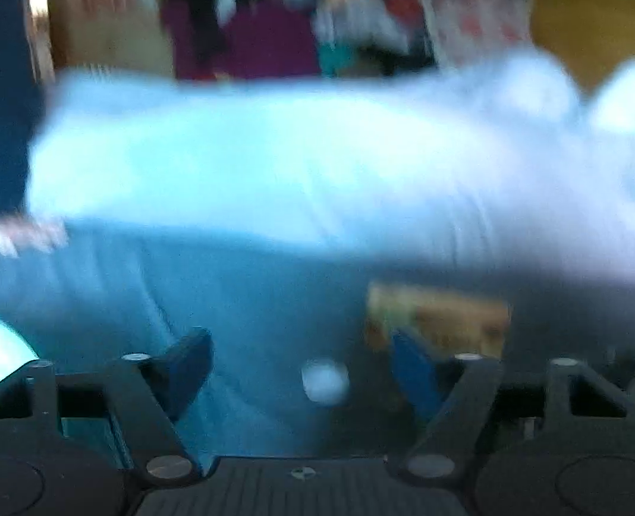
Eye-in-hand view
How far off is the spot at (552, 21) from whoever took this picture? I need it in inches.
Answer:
Around 49.5 in.
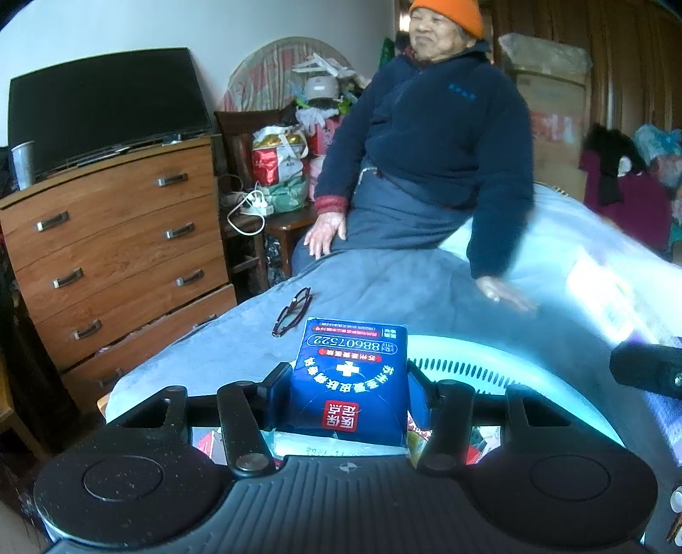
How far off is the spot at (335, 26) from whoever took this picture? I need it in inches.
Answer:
Around 73.0 in.
